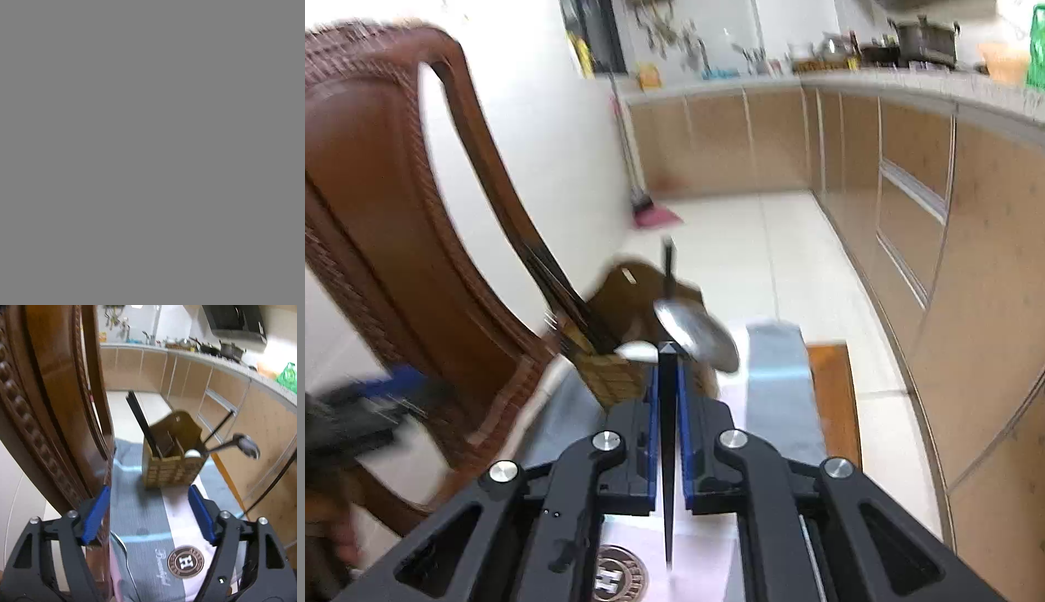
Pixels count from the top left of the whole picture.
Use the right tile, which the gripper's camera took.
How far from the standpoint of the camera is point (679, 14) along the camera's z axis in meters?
1.802

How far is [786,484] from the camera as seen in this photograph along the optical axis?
0.065 m

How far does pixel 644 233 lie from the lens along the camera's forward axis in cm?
198.7

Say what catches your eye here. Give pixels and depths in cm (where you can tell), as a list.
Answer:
- thin black chopstick (668, 459)
- spoon (697, 338)
- holder (614, 371): 33.7 cm

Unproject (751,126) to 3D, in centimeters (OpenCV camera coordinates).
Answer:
(48.6, -109.8, 191.5)

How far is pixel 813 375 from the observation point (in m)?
0.402

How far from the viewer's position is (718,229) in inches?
71.69

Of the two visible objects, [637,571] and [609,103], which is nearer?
[637,571]

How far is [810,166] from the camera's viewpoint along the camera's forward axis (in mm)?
1933

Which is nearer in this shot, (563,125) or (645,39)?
(563,125)

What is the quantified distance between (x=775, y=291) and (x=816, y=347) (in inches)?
34.43

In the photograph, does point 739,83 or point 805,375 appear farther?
point 739,83

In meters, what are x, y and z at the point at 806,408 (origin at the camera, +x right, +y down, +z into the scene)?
(0.150, 0.124, 0.357)

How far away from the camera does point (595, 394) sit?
0.375 meters

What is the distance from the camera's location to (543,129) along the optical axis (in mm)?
1126

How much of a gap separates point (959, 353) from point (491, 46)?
1.528 meters

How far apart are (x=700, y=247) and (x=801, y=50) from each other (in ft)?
4.802

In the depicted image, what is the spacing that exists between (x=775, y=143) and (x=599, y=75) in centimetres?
116.7
